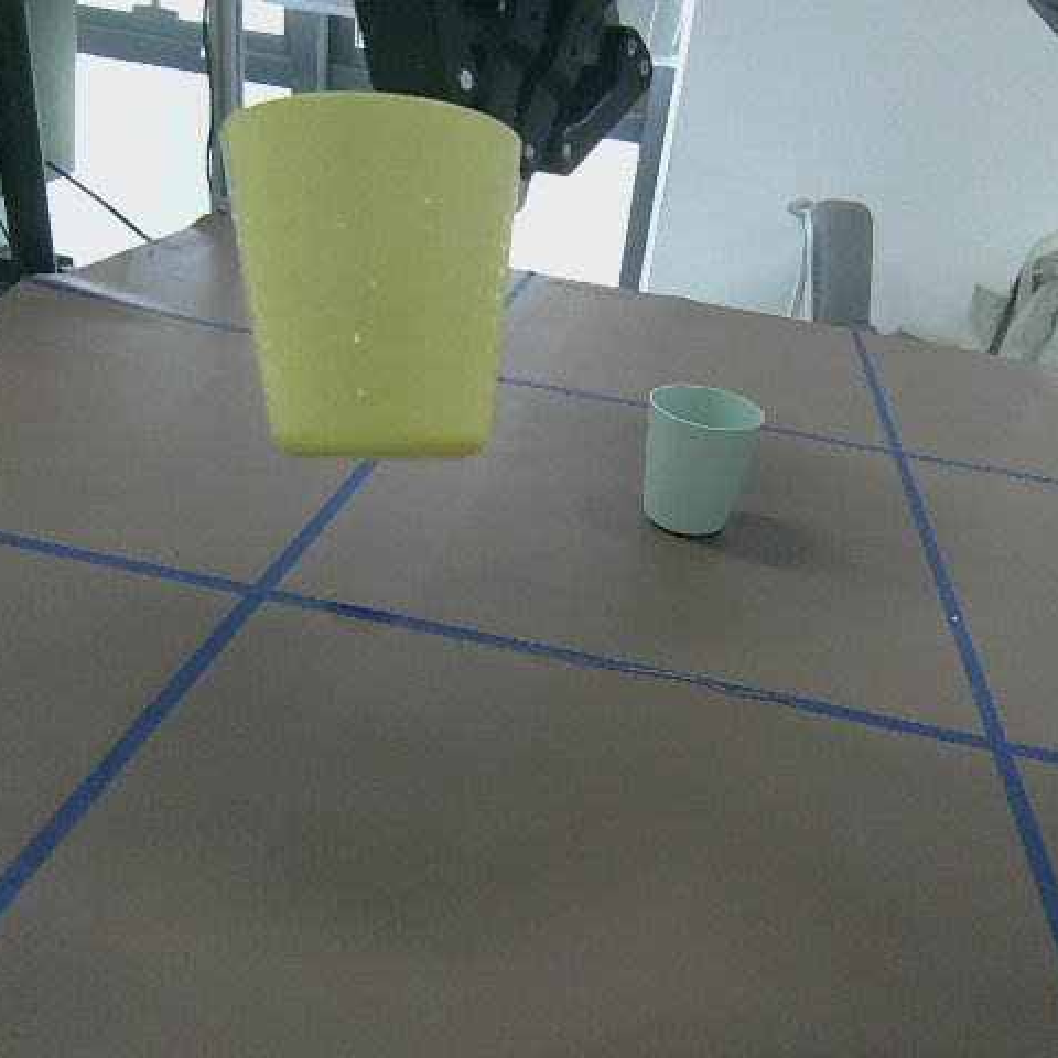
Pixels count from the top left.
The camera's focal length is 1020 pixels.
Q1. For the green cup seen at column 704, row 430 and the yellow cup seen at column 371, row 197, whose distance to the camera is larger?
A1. The green cup

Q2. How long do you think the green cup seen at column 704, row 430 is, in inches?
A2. 4.0 inches

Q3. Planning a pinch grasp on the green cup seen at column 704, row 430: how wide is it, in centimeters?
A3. 6.7 centimeters

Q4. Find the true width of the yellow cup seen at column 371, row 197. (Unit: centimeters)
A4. 7.1 centimeters

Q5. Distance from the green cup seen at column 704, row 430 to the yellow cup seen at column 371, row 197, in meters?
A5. 0.407 meters

